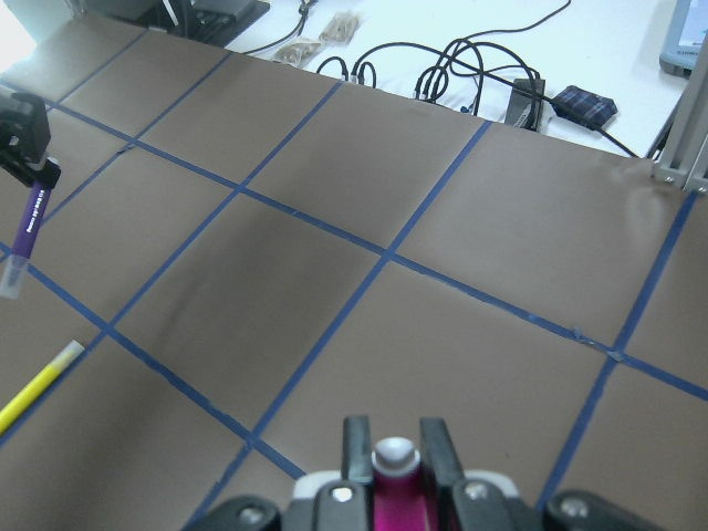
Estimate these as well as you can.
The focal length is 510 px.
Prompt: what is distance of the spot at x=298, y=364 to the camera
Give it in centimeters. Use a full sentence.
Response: The camera is separated from the spot at x=298, y=364 by 52.3 centimeters.

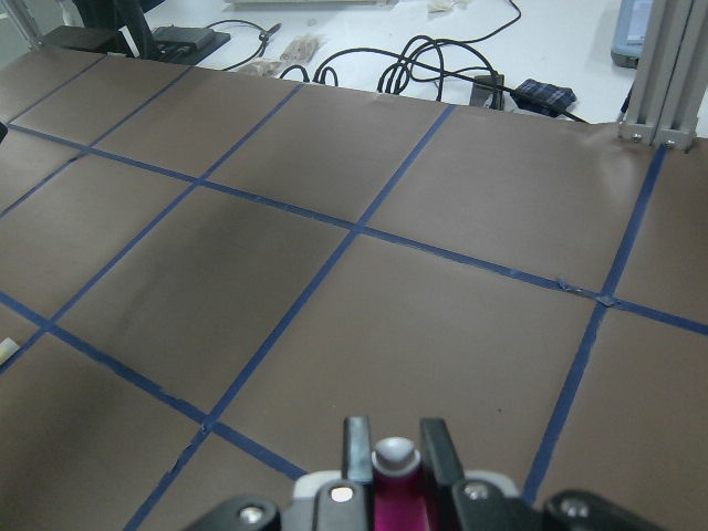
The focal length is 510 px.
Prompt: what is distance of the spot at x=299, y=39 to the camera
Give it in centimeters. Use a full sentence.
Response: The camera is separated from the spot at x=299, y=39 by 103.6 centimeters.

